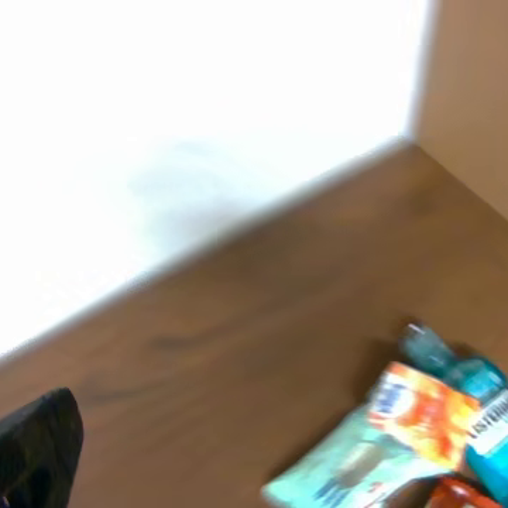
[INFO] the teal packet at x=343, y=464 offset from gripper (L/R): 3.0 cm to the right
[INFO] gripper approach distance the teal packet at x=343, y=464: 18.4 cm
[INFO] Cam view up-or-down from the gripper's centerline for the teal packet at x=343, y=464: Down
